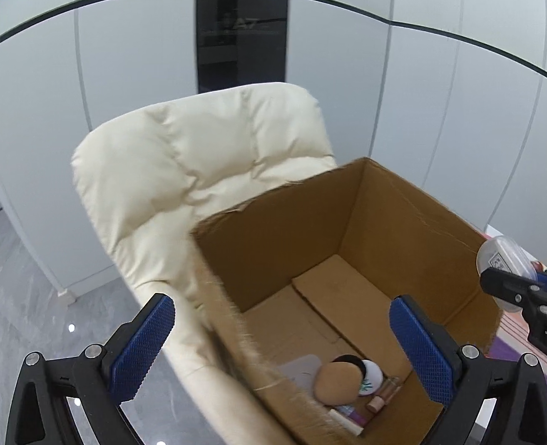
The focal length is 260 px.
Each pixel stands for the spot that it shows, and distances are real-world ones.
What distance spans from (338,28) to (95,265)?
144.8 centimetres

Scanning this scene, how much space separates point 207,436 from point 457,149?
5.344ft

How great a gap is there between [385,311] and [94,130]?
56.4cm

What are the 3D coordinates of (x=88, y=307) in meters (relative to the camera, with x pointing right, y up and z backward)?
(-0.761, -0.345, -0.806)

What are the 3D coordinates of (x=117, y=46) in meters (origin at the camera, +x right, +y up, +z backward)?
(-0.455, 0.505, -0.500)

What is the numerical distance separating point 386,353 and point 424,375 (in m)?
0.33

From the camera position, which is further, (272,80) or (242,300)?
(272,80)

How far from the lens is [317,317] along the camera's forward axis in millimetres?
393

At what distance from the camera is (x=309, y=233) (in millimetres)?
384

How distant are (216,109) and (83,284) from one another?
92.4cm

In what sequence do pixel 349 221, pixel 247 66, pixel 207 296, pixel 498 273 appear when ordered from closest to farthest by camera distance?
pixel 498 273 → pixel 207 296 → pixel 349 221 → pixel 247 66

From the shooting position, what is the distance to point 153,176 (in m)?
0.35

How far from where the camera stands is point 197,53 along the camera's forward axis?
0.66 meters

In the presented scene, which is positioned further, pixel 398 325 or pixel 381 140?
pixel 381 140

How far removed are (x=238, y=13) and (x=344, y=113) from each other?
76.8cm

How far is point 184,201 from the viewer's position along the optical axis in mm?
421

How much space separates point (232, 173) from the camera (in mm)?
479

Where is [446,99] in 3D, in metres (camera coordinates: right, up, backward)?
(0.892, 0.639, -0.988)

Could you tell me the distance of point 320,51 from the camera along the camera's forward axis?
915 millimetres

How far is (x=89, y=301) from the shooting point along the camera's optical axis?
32.44 inches

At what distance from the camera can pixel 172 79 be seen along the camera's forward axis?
673 mm

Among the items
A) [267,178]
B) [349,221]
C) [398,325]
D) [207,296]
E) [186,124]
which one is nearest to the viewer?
[398,325]

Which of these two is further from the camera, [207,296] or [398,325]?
[207,296]
